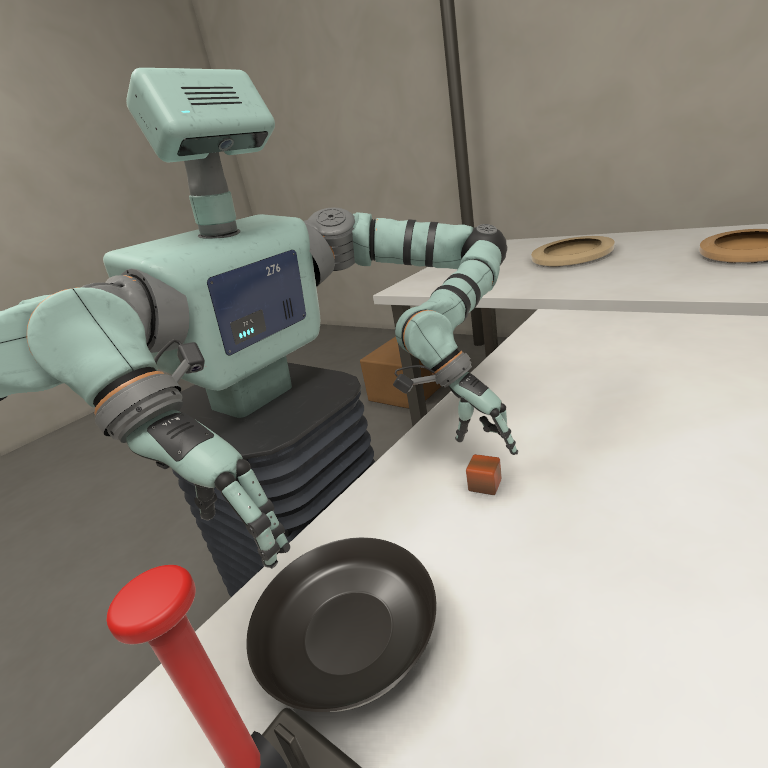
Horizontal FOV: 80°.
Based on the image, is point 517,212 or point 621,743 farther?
point 517,212

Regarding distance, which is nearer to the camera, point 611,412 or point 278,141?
point 611,412

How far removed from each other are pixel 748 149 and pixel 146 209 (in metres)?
3.83

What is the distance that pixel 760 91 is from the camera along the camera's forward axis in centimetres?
202.3

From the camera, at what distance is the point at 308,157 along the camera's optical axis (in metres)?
3.63

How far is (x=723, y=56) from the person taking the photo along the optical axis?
2.04 meters

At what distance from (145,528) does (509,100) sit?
2954 millimetres

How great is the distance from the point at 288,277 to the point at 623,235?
1.91 metres

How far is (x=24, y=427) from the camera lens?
311.1 centimetres

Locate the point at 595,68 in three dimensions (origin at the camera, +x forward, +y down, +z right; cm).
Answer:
(232.6, -160.6, 107.7)

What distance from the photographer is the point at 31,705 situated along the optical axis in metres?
1.39

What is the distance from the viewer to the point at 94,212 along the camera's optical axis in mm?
3276

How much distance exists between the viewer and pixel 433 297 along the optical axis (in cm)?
74.5

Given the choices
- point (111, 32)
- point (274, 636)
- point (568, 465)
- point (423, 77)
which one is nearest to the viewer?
point (274, 636)

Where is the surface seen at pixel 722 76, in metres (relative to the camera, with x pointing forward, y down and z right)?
(2.072, -1.394, 1.535)

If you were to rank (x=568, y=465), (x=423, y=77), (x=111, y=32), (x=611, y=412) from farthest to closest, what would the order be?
(x=111, y=32) → (x=423, y=77) → (x=611, y=412) → (x=568, y=465)

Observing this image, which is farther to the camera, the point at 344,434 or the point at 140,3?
the point at 140,3

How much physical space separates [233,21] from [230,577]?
408.6cm

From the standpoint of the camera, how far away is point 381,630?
1.759 ft

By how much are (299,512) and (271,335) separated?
324 millimetres

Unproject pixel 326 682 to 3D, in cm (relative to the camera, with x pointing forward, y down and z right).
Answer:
(48.9, 31.9, -6.2)

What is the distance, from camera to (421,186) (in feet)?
10.42

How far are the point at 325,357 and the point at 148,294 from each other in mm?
2969
